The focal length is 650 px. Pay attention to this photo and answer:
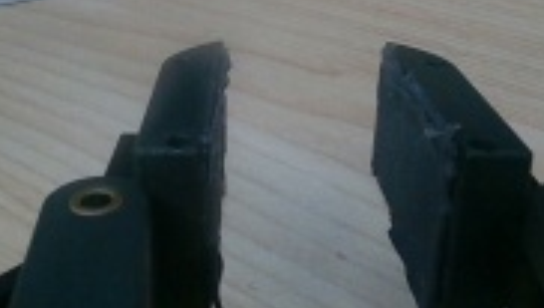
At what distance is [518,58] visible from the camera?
0.604 feet

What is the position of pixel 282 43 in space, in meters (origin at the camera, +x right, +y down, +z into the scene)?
(0.003, -0.035, 0.200)

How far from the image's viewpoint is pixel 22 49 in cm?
21.4

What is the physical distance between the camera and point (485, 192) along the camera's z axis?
0.076 m

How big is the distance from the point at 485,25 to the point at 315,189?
76 millimetres

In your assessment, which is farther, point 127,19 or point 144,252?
point 127,19

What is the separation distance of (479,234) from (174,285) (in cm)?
3.7

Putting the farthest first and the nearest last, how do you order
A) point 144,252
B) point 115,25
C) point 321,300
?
point 115,25 → point 321,300 → point 144,252

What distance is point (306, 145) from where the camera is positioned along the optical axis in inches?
6.90

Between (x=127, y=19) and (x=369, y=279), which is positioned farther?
(x=127, y=19)

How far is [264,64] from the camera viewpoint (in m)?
0.196

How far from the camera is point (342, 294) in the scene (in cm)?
15.0

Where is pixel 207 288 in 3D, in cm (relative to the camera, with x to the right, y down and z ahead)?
(-0.8, 1.6, 8.2)

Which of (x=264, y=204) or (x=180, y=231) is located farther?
(x=264, y=204)

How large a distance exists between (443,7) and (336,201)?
3.04 inches

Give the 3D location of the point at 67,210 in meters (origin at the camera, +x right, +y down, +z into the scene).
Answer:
(-0.023, 0.006, 0.072)

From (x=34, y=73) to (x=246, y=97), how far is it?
7.3 centimetres

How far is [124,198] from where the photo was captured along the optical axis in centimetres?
7.5

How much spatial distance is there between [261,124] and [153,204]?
105 millimetres

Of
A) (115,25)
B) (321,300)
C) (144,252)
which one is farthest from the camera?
(115,25)

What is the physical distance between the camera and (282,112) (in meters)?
0.183

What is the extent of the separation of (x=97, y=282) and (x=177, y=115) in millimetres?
26

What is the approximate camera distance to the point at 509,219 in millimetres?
78
